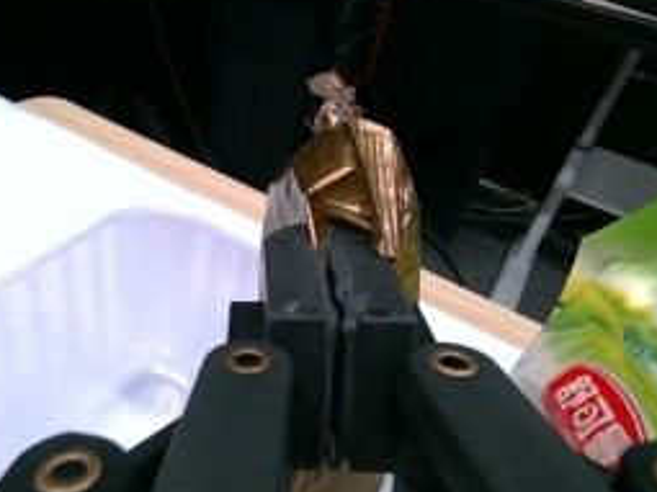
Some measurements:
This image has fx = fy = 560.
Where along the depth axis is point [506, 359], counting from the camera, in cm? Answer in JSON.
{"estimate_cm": 34.1}
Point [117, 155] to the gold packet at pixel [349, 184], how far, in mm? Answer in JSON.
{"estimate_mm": 341}
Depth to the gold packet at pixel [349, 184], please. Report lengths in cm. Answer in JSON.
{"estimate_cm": 12.4}
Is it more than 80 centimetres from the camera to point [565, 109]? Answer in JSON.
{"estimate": true}
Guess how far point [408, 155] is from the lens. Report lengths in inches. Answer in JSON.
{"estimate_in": 65.6}
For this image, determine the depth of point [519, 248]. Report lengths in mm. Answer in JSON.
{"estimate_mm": 1629}
